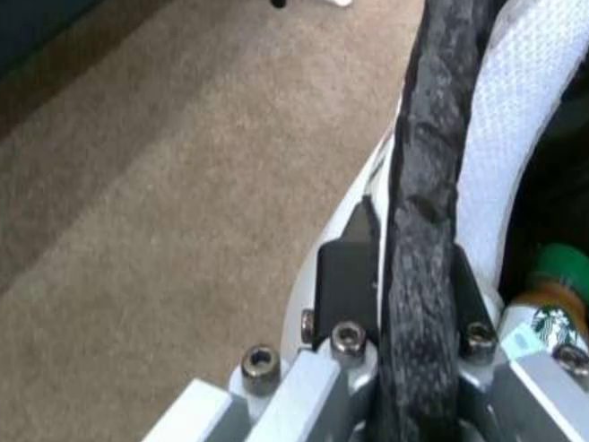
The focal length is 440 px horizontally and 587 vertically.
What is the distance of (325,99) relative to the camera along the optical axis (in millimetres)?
656

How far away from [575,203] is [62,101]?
0.578 meters

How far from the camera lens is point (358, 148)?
2.061 feet

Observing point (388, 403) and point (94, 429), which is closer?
point (388, 403)

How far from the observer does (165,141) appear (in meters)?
0.583

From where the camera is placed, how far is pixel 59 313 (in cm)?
47.3

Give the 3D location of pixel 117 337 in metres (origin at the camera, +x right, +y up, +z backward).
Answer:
(-0.180, -0.090, -0.470)

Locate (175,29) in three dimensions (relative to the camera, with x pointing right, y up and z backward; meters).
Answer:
(-0.172, 0.211, -0.668)

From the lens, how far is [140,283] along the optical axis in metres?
0.497

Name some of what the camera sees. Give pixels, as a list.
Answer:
- green-capped bottle (555,307)
- white mesh shoe sole (533,65)

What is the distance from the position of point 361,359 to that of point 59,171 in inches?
20.91

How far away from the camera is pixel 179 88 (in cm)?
62.2

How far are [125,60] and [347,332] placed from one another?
0.607 metres

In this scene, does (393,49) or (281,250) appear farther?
(393,49)

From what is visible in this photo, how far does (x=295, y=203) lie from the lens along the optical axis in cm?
57.1

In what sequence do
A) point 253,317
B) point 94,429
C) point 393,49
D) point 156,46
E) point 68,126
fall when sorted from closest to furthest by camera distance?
point 94,429, point 253,317, point 68,126, point 156,46, point 393,49

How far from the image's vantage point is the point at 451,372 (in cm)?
9.0
